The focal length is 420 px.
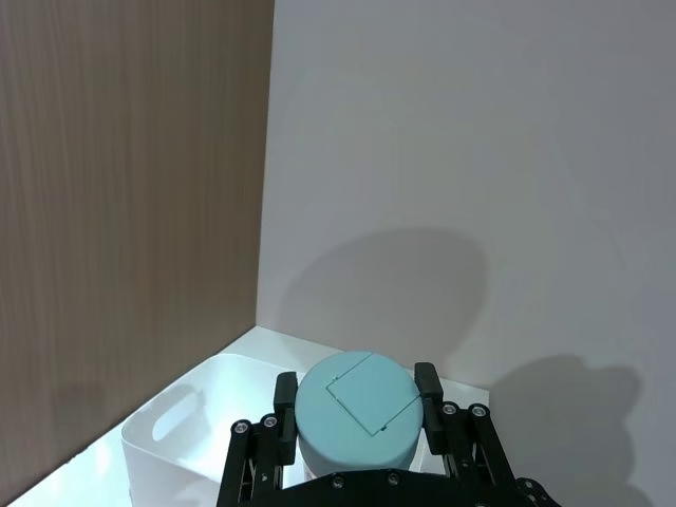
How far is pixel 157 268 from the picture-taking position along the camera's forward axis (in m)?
0.60

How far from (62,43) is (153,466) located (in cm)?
42.6

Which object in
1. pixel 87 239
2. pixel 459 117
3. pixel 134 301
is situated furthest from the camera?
pixel 459 117

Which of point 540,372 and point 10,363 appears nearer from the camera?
point 10,363

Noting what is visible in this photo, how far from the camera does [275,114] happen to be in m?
0.77

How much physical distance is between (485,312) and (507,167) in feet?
0.83

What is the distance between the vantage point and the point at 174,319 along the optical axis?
654mm

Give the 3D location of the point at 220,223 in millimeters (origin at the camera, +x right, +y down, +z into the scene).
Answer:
(-206, -42, 718)

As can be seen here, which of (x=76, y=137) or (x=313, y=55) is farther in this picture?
(x=313, y=55)

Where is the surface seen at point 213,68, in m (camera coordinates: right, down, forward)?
(-0.188, -0.269, 0.619)

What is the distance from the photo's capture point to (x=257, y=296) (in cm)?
88.9

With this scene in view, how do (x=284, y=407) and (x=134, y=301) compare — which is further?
(x=134, y=301)

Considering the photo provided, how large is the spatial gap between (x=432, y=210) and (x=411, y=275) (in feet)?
0.41

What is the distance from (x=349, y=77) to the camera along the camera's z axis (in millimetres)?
708

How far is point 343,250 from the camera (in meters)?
0.80

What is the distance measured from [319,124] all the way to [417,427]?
0.66 m

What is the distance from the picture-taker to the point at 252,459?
0.500 ft

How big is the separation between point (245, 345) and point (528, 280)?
21.24 inches

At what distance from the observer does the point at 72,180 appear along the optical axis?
44.8 cm

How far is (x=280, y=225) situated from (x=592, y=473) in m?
0.74

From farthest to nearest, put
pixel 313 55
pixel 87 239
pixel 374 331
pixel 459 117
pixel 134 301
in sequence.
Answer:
pixel 374 331 > pixel 313 55 > pixel 459 117 > pixel 134 301 > pixel 87 239

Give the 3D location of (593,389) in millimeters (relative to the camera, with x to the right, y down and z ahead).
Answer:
(436, 244, 709)

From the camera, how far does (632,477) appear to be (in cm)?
72.4
